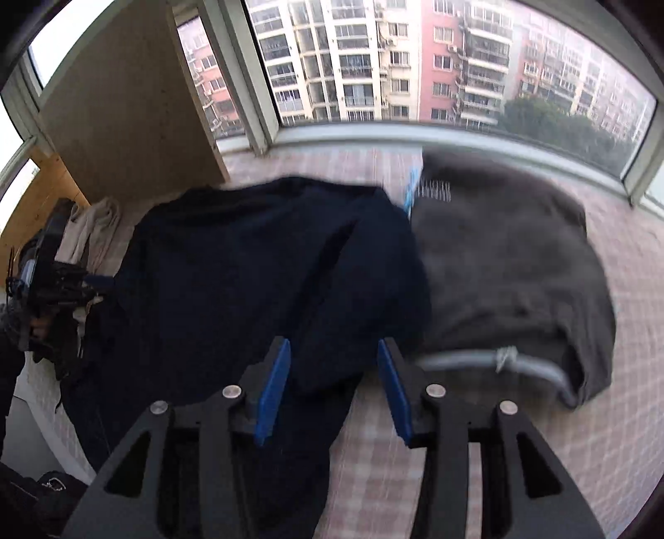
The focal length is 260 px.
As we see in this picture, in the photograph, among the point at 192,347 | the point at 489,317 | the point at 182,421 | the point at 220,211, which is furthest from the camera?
the point at 220,211

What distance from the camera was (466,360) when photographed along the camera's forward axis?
0.17 meters

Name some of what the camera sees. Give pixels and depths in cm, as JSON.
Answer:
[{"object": "dark grey garment", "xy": [511, 265], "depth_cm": 18.7}]

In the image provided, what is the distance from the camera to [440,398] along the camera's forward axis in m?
0.07

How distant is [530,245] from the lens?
0.621 feet

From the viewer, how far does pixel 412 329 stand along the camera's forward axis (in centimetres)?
18.7

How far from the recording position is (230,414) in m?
0.07

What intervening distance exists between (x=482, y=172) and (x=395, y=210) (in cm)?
10.9

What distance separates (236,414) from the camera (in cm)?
6.7

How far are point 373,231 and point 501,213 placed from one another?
13.7 centimetres

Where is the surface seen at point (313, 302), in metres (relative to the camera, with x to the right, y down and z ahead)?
(-0.019, 0.027, 0.255)

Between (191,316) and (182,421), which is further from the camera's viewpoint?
(191,316)

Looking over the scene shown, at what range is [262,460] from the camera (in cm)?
17.6

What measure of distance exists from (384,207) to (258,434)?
0.818 feet

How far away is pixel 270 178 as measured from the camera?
0.38 meters

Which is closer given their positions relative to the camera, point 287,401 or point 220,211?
point 287,401

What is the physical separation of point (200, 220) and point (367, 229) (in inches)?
9.60

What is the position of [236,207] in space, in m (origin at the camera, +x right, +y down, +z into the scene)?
(-0.133, -0.095, 0.329)
